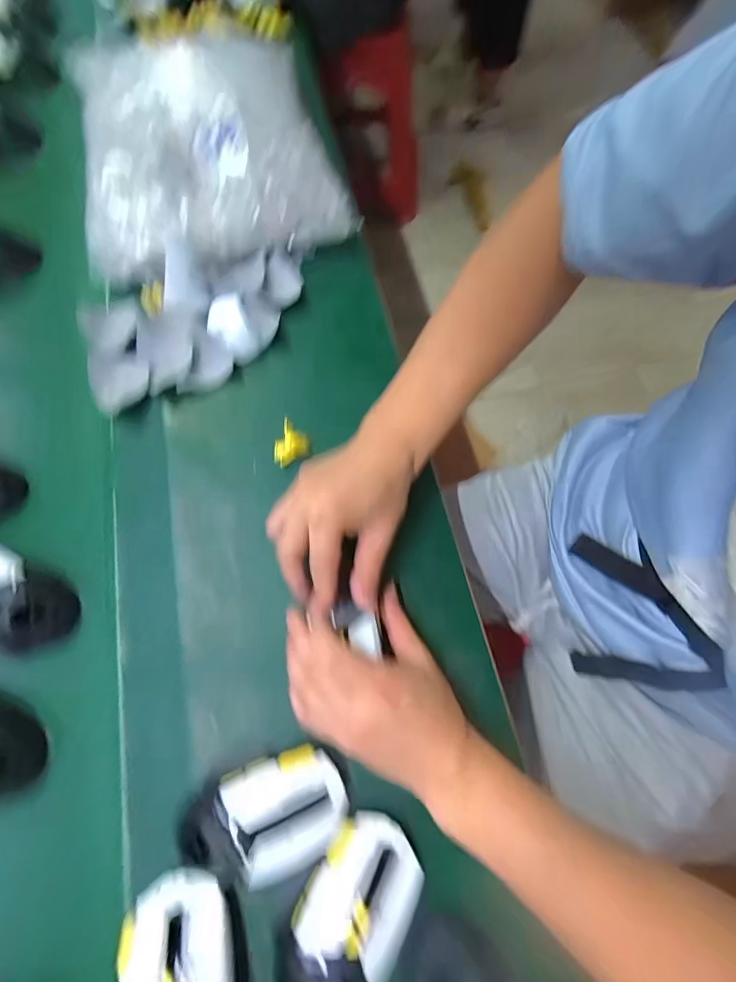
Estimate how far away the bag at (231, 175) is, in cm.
50.7
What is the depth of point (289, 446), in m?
0.398
